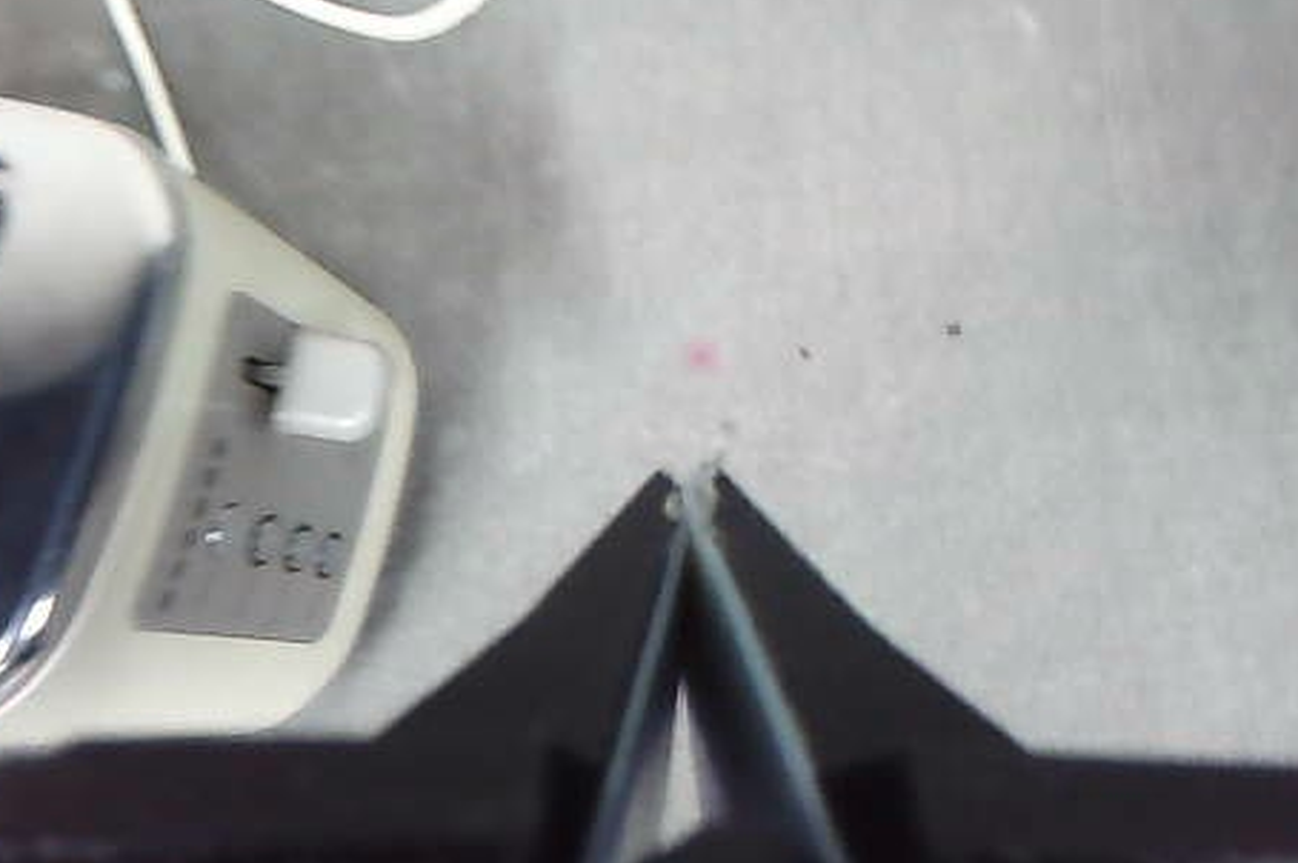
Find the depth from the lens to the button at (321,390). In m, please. The button at (321,390) sits about 0.315 meters away.
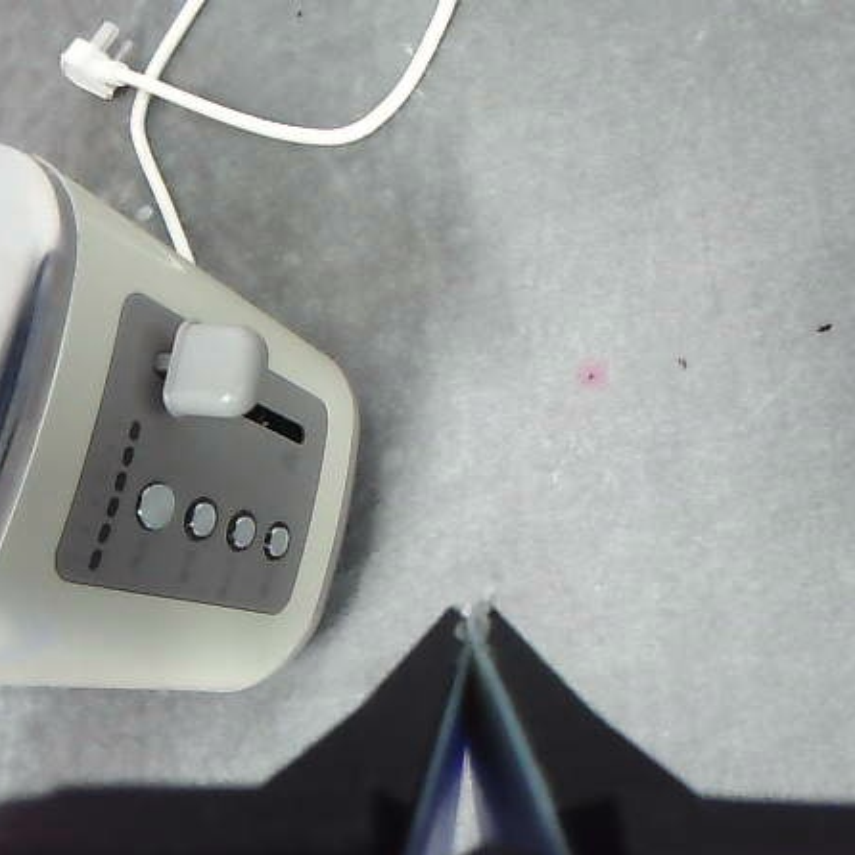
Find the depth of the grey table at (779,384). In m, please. The grey table at (779,384) sits about 0.324 meters away.
